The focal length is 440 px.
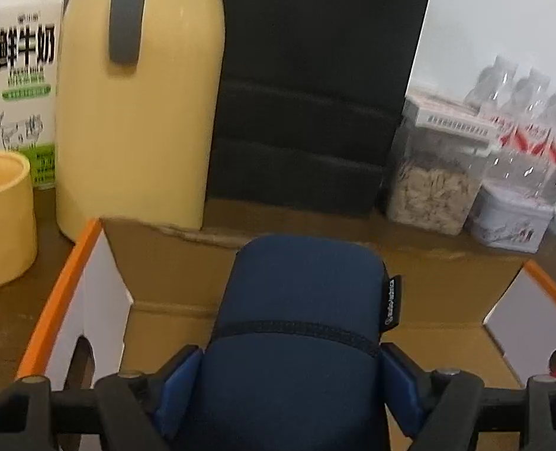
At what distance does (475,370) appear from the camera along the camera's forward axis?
0.972 feet

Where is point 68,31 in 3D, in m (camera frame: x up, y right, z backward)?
(0.148, -0.159, -0.285)

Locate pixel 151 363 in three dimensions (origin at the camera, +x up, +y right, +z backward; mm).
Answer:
(-84, -78, -255)

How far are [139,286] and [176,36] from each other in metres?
0.178

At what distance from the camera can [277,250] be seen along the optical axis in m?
0.164

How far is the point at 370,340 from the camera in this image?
137 mm

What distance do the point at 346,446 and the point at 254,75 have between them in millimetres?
398

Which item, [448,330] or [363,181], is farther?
[363,181]

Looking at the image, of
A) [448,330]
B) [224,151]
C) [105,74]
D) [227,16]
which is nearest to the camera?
[105,74]

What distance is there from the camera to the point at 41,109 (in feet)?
1.278

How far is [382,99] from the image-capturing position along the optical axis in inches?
17.38

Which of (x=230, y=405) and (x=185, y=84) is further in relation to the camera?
(x=185, y=84)

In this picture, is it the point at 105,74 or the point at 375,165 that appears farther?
the point at 375,165

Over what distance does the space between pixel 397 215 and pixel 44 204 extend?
0.387 m

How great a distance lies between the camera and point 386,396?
12.4 cm

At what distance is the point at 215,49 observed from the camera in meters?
0.326

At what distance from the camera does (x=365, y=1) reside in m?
0.399

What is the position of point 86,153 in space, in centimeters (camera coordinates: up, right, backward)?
(5.6, -14.6, -31.3)

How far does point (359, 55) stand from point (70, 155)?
0.292 m

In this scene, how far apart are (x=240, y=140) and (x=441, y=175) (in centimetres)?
22.5

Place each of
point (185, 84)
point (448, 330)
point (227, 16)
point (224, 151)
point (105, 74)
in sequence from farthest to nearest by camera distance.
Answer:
point (224, 151)
point (227, 16)
point (448, 330)
point (185, 84)
point (105, 74)

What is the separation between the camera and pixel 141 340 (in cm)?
27.0

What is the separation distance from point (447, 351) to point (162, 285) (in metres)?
0.217
